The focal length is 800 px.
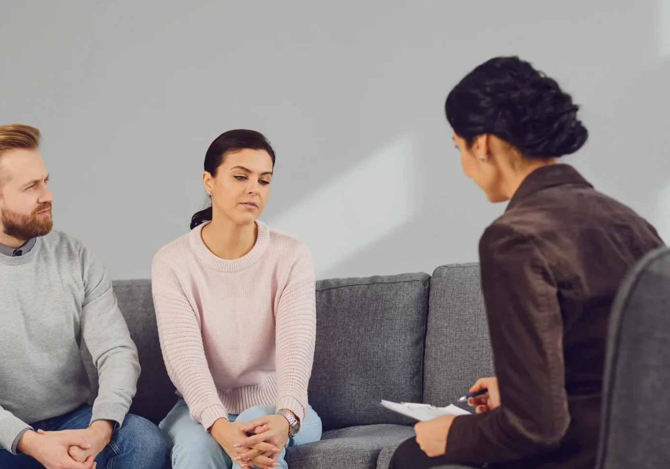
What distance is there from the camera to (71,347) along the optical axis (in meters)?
2.05

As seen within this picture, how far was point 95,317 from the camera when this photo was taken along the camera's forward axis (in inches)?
81.6

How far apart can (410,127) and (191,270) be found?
48.4 inches

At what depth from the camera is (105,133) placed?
10.7 feet

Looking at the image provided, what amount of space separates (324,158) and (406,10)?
62 centimetres

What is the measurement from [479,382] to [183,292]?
33.6 inches

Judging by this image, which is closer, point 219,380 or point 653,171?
point 219,380

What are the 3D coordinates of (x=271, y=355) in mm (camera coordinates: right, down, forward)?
(-166, 316, 2095)

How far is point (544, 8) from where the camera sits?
2.87 m

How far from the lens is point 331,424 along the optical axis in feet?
7.66

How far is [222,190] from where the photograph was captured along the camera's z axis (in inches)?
79.7

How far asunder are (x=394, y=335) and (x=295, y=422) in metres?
0.54

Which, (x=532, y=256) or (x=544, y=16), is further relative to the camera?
(x=544, y=16)

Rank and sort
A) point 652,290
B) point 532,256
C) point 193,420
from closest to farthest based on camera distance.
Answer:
point 652,290 → point 532,256 → point 193,420

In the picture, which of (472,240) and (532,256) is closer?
(532,256)

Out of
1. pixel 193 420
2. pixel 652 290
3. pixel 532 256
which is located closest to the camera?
pixel 652 290

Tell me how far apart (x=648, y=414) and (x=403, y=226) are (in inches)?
84.1

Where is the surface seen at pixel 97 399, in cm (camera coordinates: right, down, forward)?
(-56, 39, 190)

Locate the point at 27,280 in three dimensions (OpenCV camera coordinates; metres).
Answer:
(-0.77, 0.12, 2.03)

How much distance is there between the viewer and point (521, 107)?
1.17 m

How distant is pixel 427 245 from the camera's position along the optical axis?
9.64 feet

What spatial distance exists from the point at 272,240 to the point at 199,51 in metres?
1.36

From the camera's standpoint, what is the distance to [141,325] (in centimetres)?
243
